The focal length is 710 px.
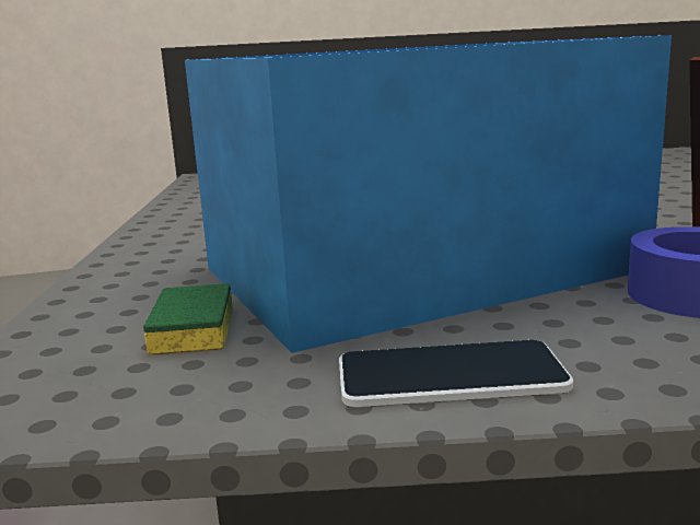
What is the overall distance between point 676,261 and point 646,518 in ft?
4.33

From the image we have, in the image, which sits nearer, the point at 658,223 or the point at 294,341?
the point at 294,341

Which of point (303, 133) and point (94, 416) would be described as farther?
point (303, 133)

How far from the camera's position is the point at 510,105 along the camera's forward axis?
1.895 ft

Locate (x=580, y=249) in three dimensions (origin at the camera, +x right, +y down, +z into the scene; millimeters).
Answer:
(211, -12, 649)

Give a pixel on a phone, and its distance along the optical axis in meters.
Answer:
[451, 373], 0.482 meters

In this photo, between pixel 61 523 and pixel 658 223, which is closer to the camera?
pixel 658 223

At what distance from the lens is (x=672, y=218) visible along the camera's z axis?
882 millimetres

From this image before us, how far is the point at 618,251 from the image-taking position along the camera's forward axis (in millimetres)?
670

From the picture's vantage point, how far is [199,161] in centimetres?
72.6

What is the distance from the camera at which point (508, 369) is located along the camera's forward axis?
0.48 meters

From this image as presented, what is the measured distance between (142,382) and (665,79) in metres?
0.52

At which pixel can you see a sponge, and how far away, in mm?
(189, 319), 557 mm

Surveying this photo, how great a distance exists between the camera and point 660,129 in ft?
2.15

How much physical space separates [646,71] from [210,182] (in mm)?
418

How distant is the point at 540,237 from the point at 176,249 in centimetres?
44.3

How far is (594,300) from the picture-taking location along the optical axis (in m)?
0.62

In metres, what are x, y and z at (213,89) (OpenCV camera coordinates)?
(-0.121, -0.154, 0.627)

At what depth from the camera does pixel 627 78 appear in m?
0.62
